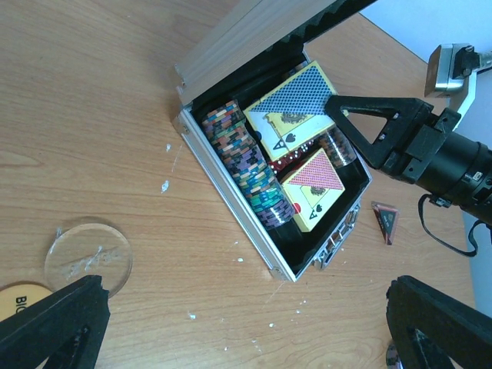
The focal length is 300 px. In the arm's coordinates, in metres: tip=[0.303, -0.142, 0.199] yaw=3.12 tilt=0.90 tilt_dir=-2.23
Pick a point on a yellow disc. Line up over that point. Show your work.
Yellow disc: pixel (18, 297)
Where the gripper would land: (111, 275)
Gap right in the image: about -0.060 m
Gap up in the image: about -0.013 m
Image right, in the arm's axes = (cos(yaw), sin(yaw)) = (cos(3.12), sin(3.12)) = (-1.000, 0.022)
Image up, in the arm's axes = (-sin(yaw), cos(yaw)) = (-0.022, -1.000)
Move = gap right * image right + gap up * image up = -0.060 * (-1.000, 0.022) + (-0.013) * (-0.022, -1.000) = (0.060, 0.012) m
New position = tip + move = (0.303, -0.142) + (0.060, 0.012) = (0.363, -0.130) m
Distance to move = sqrt(0.060^2 + 0.012^2) = 0.061 m
Lined up before moving (within 0.02 m)? 0.061 >= 0.02, so no
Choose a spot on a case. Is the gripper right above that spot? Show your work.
Case: pixel (240, 61)
Where the gripper would land: (111, 275)
Gap right in the image: about 0.040 m
Gap up in the image: about 0.139 m
Image right, in the arm's axes = (cos(yaw), sin(yaw)) = (cos(3.12), sin(3.12)) = (-1.000, 0.022)
Image up, in the arm's axes = (-sin(yaw), cos(yaw)) = (-0.022, -1.000)
Move = gap right * image right + gap up * image up = 0.040 * (-1.000, 0.022) + 0.139 * (-0.022, -1.000) = (-0.043, -0.138) m
New position = tip + move = (0.303, -0.142) + (-0.043, -0.138) = (0.260, -0.280) m
Distance to move = sqrt((-0.043)^2 + (-0.138)^2) = 0.145 m
Lined up (within 0.02 m)? 0.145 >= 0.02, so no
